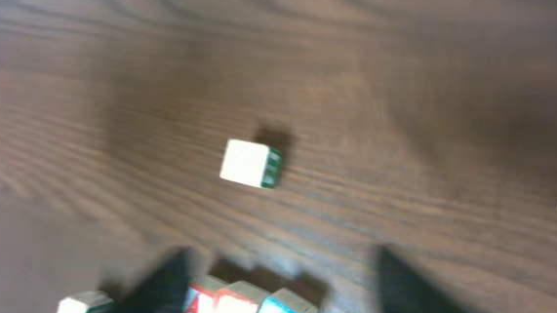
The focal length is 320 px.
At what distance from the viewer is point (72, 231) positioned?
313 mm

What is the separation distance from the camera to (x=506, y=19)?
21.0 cm

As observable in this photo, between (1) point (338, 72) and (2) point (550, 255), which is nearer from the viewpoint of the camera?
(2) point (550, 255)

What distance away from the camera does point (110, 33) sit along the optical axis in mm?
348

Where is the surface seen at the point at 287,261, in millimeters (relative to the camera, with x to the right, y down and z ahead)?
(6, 77, 233)

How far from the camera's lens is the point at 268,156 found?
22.5 centimetres

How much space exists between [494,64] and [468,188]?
0.279 ft

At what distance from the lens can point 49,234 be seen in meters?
0.324

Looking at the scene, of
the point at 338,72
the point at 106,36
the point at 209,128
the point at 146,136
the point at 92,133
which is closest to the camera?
the point at 338,72

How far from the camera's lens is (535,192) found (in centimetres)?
18.8

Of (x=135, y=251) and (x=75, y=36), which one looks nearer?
(x=135, y=251)

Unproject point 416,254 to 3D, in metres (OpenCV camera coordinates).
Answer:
(0.089, 0.064, 0.204)

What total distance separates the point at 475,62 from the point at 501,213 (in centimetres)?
10.0

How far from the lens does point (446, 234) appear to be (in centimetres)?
20.0

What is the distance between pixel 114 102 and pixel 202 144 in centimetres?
12.2

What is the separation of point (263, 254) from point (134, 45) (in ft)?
0.837

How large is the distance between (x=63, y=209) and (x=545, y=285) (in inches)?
15.72

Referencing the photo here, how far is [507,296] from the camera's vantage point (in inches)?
7.22

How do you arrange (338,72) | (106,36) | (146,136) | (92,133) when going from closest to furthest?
(338,72), (146,136), (92,133), (106,36)

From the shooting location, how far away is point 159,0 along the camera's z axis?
0.331 metres

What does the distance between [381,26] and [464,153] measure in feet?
0.367

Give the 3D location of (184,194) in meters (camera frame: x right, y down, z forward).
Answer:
(-0.081, 0.033, 0.274)

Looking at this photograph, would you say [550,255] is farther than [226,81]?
No
